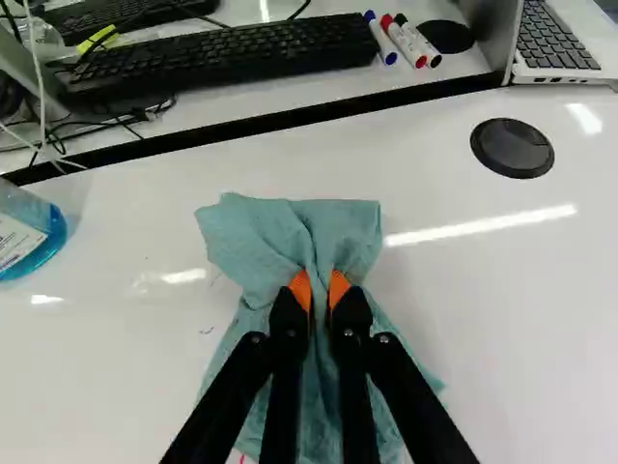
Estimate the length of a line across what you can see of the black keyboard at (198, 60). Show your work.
Actual size ≈ 43.9 cm
Endpoints: (65, 80), (371, 35)
Apparent size = √((371 - 65)² + (80 - 35)²) = 309 px
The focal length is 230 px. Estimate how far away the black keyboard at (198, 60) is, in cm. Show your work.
Depth = focal length · actual size / apparent size = 230 · 43.9 / 309 = 32.7 cm
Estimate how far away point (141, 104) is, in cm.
31.2
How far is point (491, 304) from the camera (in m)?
0.198
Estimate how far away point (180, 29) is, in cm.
40.0
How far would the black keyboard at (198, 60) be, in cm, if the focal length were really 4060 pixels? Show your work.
Depth = focal length · actual size / apparent size = 4060 · 43.9 / 309 = 576.8 cm
